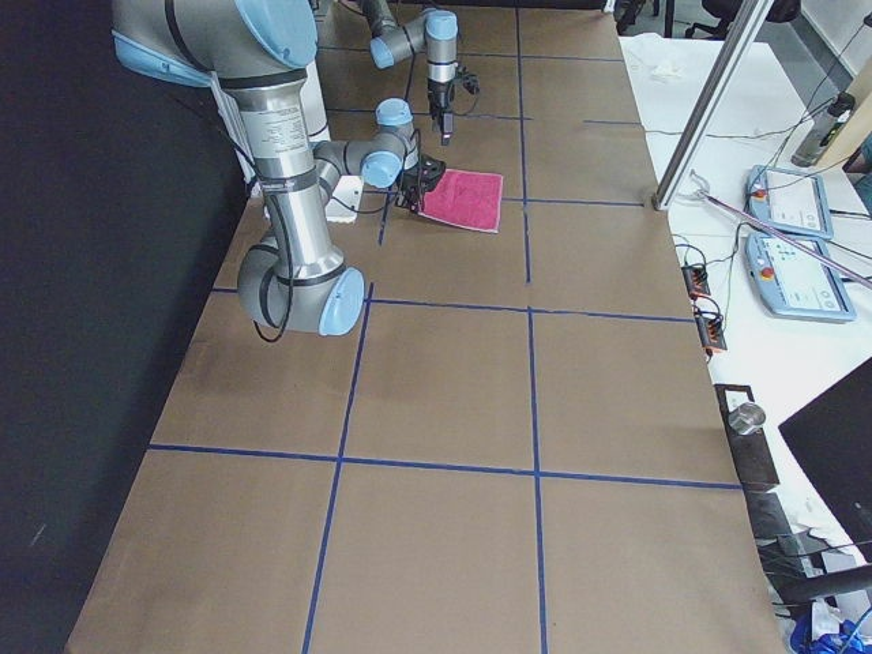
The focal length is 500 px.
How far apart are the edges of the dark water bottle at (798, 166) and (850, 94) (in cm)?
24.7
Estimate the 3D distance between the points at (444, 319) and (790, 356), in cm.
88.8
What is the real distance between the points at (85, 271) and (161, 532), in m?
0.50
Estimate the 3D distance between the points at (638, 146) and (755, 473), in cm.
104.7
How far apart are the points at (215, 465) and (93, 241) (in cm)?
48.5
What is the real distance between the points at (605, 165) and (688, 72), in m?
0.89
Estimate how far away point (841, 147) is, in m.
1.65
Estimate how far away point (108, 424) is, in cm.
104.7
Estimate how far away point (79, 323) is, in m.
0.92
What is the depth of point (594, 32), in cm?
204.9
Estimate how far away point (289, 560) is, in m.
0.92
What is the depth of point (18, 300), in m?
0.77
